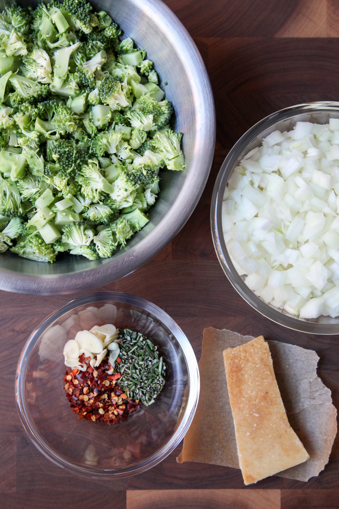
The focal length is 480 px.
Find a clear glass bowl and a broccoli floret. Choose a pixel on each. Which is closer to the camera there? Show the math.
Clear glass bowl: at (100, 436), depth ≈ 38.6 cm
Broccoli floret: at (35, 249), depth ≈ 31.4 cm
Compare the depths: 31.4 < 38.6
Closer to the camera: broccoli floret
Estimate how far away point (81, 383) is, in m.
0.371
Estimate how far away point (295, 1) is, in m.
0.369
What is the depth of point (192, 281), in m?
0.381
